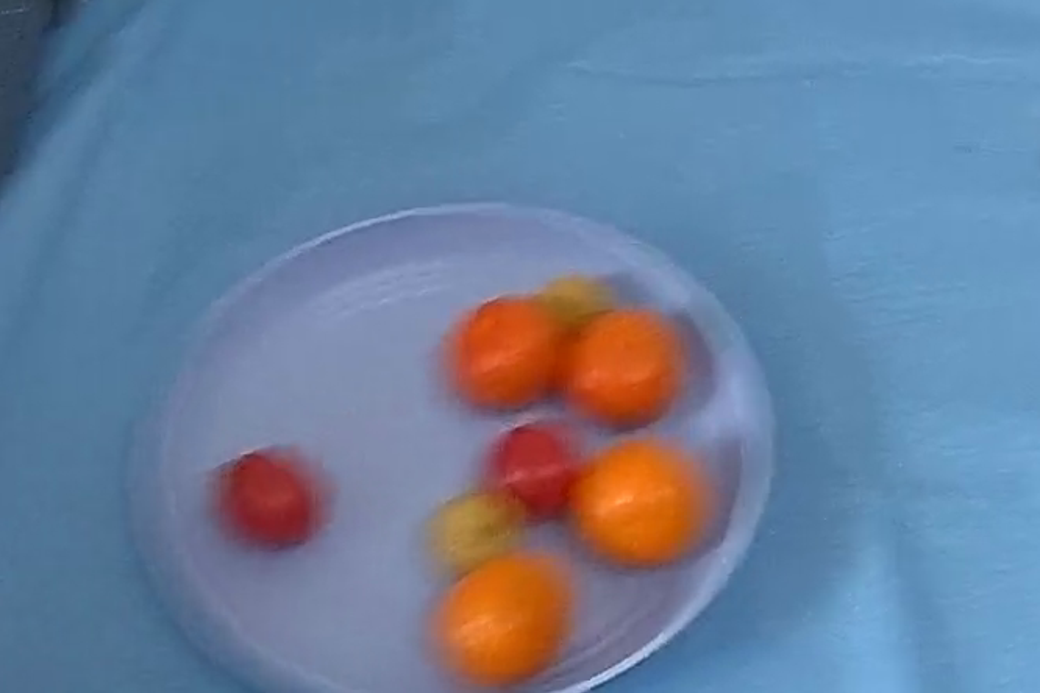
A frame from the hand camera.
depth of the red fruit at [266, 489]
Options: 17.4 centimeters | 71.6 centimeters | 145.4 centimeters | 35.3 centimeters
35.3 centimeters
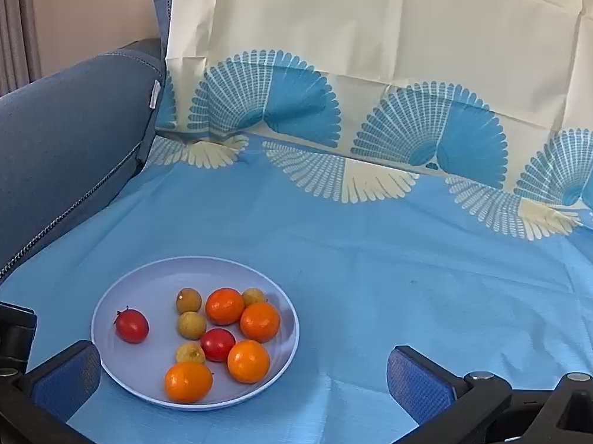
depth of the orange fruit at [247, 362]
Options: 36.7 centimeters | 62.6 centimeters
36.7 centimeters
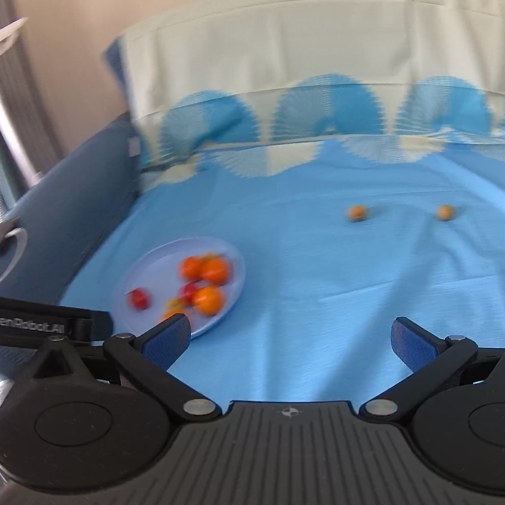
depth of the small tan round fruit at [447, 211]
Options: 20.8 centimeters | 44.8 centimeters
44.8 centimeters
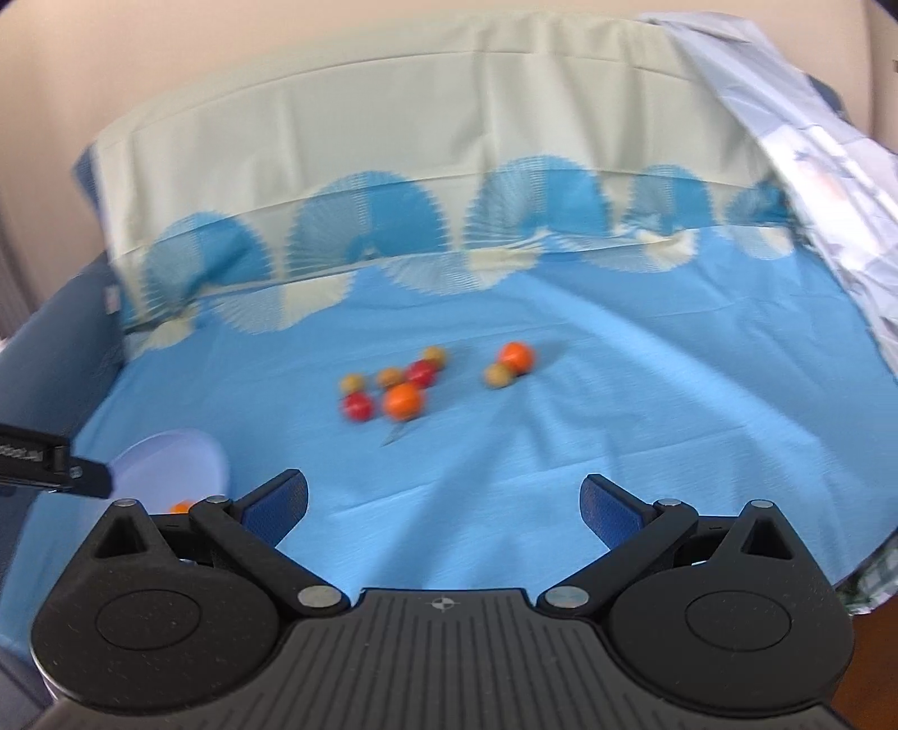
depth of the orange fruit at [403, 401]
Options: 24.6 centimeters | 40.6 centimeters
40.6 centimeters
